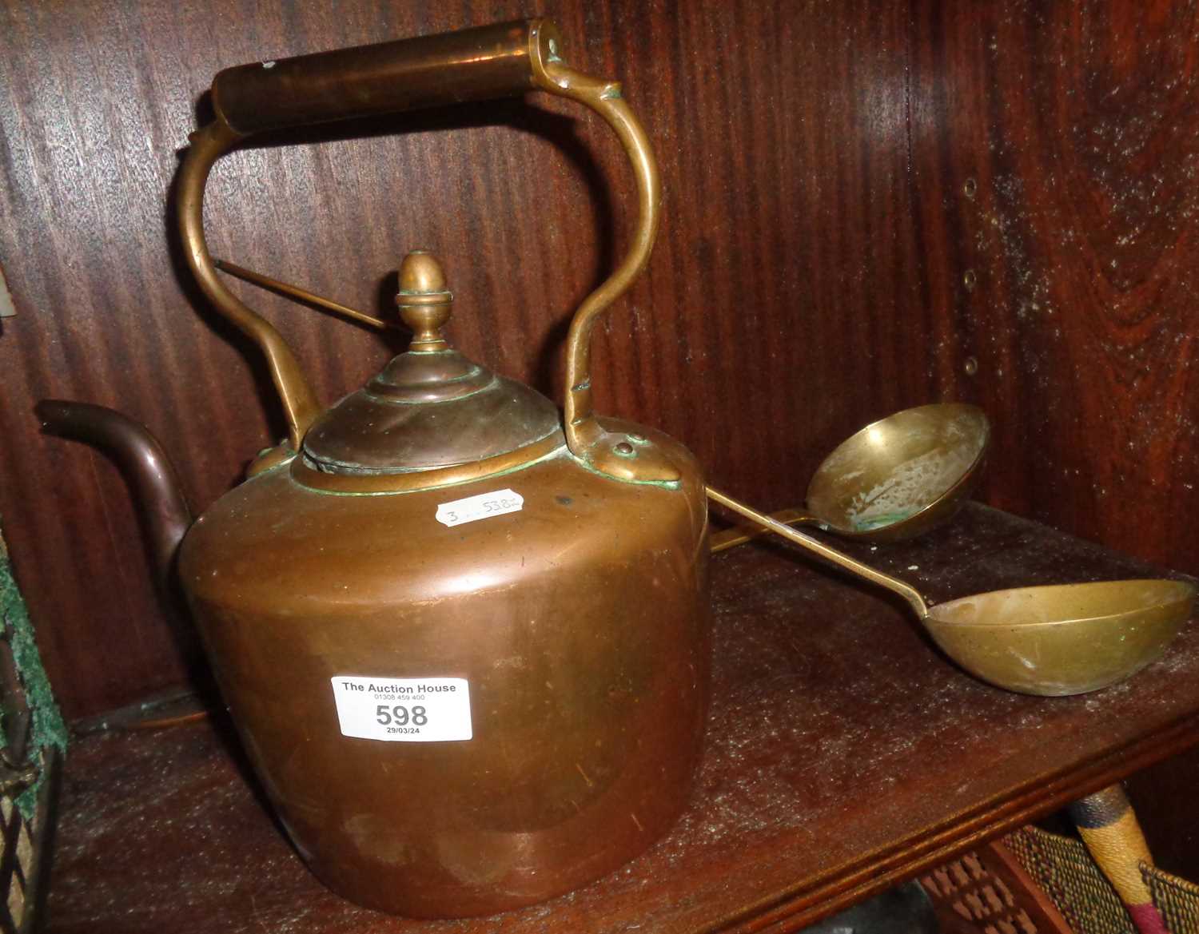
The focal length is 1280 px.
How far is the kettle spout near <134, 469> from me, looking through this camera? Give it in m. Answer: 0.469 meters.
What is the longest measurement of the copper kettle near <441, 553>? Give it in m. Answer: 0.267 meters.
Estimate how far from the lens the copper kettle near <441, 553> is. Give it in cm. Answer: 36.9 centimeters.
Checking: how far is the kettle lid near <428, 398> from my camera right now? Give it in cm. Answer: 41.4 centimeters.
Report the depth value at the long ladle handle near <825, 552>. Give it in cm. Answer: 48.9 centimeters.
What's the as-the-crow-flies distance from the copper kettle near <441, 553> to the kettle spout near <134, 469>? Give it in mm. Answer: 161 millimeters.
